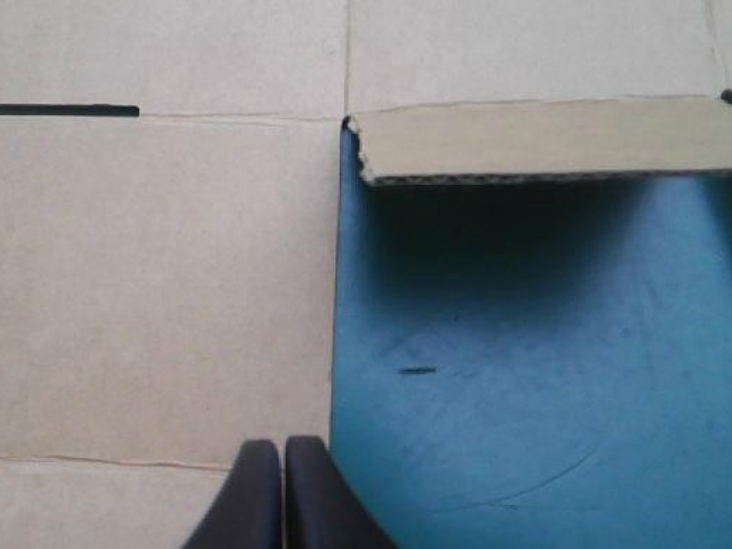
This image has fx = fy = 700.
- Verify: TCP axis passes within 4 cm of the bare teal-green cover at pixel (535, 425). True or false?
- False.
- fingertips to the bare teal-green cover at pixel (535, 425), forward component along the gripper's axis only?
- Something like 5.6 cm.
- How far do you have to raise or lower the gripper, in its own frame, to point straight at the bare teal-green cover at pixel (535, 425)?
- Move the gripper 2.0 cm down.
